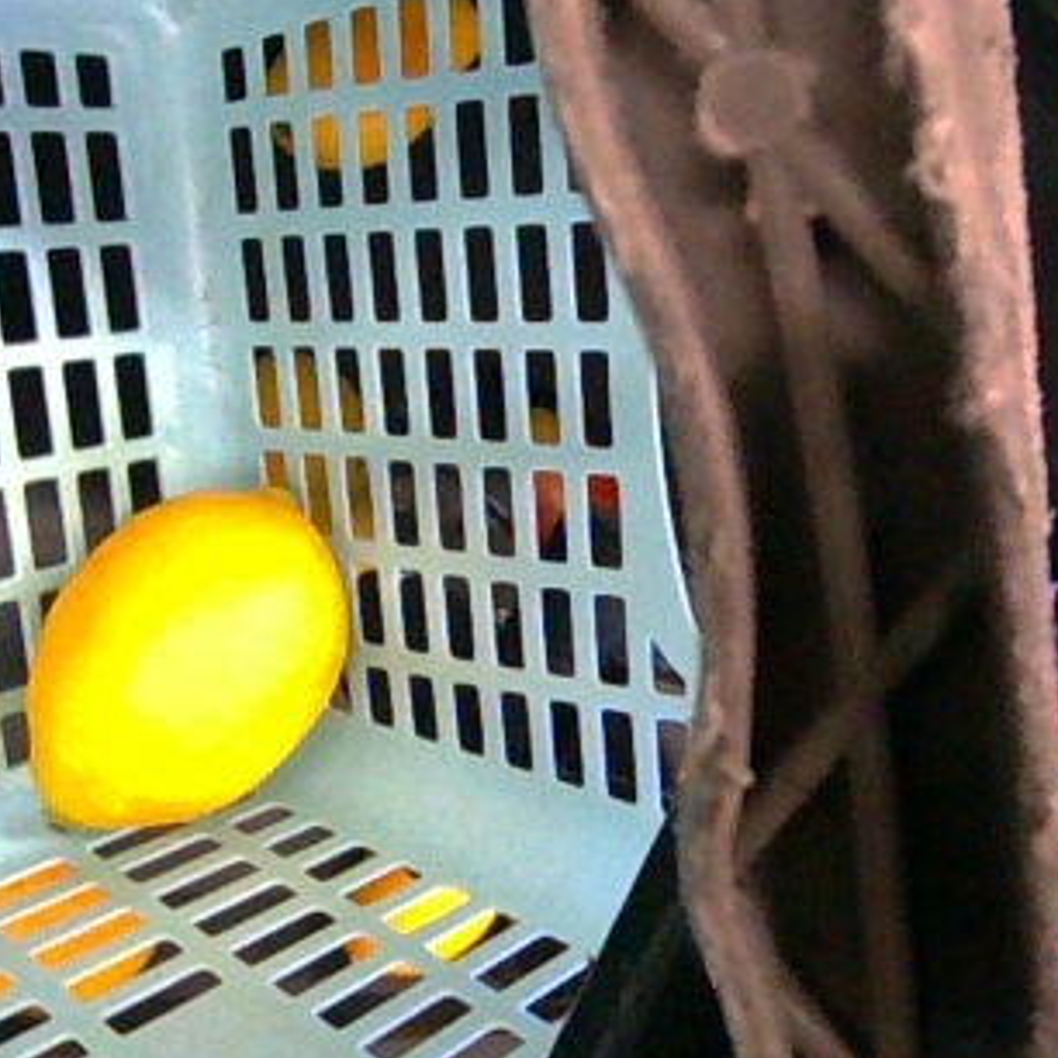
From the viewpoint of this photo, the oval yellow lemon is 0.310 m away.
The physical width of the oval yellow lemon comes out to 0.070 m.
